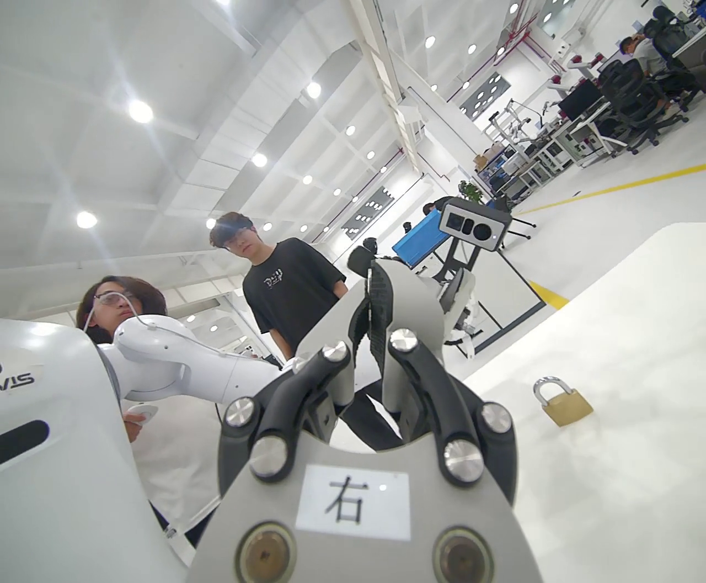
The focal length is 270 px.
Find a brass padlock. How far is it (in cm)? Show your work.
Position in the image: (561, 401)
Opposite edges: (546, 414), (572, 388)
Size in the image = sqrt((572 - 546)^2 + (414 - 388)^2) = 37 px
True size ≈ 4.2 cm
Distance from the camera = focal length * true size / size in the image = 270 * 4.2 / 37 = 30.6 cm
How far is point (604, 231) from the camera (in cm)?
222.8
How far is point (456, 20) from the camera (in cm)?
494.9
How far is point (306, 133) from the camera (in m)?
4.920
